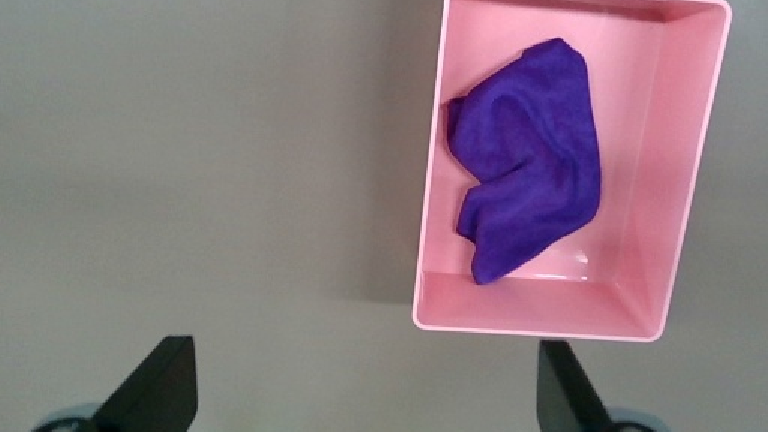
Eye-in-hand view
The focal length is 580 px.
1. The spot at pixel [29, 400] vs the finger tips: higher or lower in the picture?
Lower.
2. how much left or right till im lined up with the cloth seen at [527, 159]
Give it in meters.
Right: 0.127 m.
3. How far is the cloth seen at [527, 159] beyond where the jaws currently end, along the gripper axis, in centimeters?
Approximately 40.2 cm.
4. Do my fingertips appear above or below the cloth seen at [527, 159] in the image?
Below.
